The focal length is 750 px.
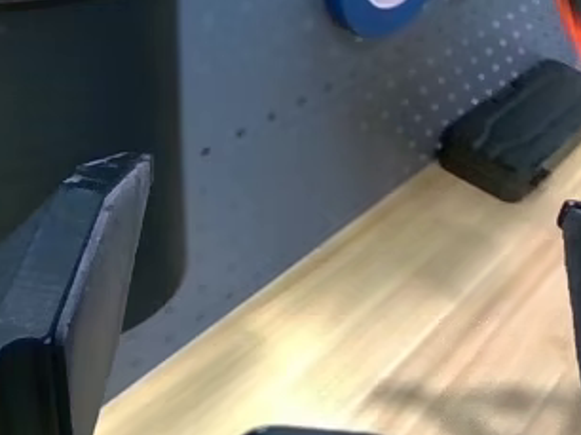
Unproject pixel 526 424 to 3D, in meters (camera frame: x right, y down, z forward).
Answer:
(0.134, 0.117, 0.432)

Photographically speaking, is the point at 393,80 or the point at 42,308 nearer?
the point at 42,308

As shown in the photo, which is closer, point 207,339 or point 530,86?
point 207,339

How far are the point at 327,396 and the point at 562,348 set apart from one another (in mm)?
158

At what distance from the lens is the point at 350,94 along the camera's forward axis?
461mm

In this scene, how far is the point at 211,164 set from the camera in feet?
1.277

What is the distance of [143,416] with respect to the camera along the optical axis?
16.65 inches

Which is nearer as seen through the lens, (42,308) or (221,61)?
(42,308)

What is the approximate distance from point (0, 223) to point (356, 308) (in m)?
0.326

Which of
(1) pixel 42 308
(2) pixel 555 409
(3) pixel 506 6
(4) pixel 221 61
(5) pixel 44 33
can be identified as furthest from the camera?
(3) pixel 506 6

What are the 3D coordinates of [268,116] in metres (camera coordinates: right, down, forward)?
(-0.013, -0.055, 0.408)

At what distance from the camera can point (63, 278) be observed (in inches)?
3.43

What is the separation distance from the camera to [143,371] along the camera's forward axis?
0.437 m

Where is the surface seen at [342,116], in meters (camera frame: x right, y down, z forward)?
(0.031, -0.064, 0.469)

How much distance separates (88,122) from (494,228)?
0.434 m

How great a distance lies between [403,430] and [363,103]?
200 millimetres

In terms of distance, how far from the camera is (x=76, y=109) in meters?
0.176

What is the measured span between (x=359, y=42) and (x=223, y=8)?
0.124 m

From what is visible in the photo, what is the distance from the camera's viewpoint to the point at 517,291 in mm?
514

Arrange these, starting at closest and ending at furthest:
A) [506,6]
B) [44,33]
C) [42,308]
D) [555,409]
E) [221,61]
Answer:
[42,308] < [44,33] < [221,61] < [555,409] < [506,6]

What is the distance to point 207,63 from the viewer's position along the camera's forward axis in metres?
0.350

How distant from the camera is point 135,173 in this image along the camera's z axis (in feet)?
0.375

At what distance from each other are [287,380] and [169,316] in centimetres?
7.9
